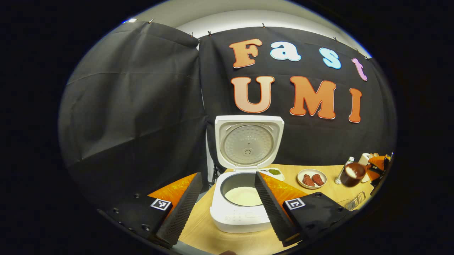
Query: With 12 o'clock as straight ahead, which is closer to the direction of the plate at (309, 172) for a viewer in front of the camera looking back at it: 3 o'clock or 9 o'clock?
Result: 9 o'clock
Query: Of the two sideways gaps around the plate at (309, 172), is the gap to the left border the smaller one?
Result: No
